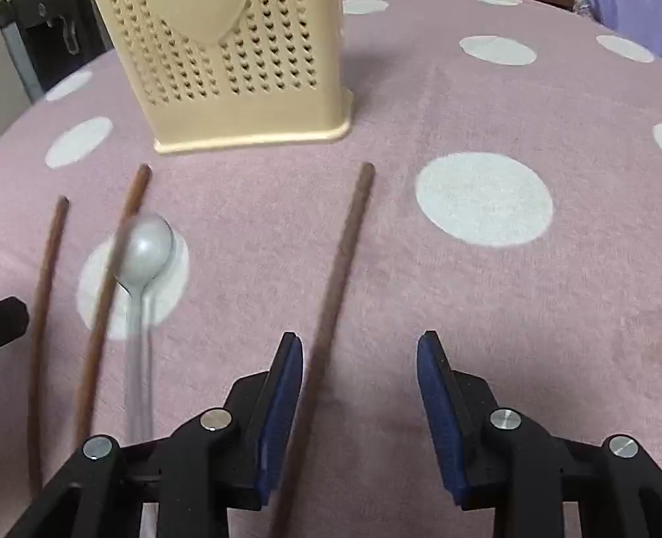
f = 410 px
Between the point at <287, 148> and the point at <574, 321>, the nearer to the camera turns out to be the point at <574, 321>.
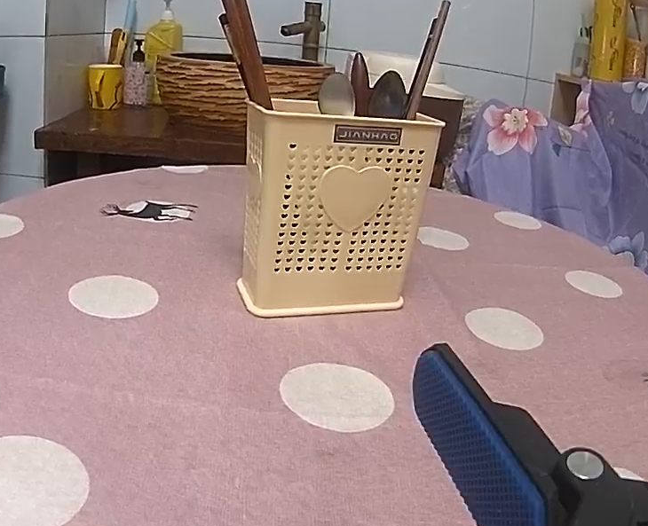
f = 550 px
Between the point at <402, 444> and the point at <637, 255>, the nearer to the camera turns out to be the point at <402, 444>.
